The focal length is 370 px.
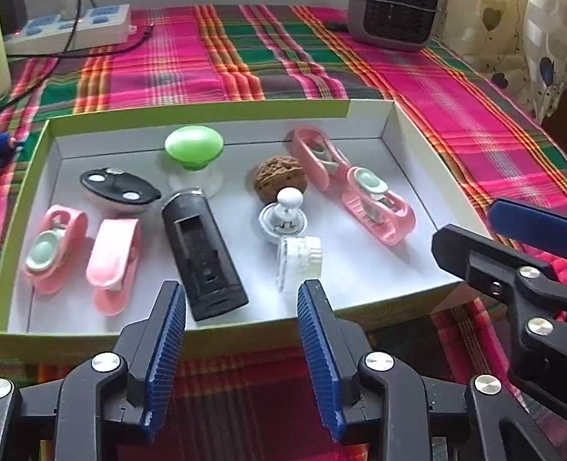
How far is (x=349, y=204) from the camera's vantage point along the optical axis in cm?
22.2

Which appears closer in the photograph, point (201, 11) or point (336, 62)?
point (336, 62)

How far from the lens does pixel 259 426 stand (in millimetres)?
142

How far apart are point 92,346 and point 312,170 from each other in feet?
0.526

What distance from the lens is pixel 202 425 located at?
138mm

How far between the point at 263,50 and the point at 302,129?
0.175 m

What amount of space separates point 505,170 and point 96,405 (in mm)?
336

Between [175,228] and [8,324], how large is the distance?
0.092 meters

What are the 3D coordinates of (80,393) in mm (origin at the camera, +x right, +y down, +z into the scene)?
(-41, 36, 65)

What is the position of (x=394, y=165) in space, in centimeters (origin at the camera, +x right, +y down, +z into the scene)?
(8.1, -4.6, 25.8)

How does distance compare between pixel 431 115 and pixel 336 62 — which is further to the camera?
pixel 336 62

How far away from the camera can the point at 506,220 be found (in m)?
0.155

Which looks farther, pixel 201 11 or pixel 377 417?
pixel 201 11

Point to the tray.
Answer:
(367,318)

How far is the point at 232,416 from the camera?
5.62 inches

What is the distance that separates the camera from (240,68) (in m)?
0.320

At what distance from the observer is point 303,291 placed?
117 millimetres

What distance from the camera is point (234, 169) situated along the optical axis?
0.760 feet
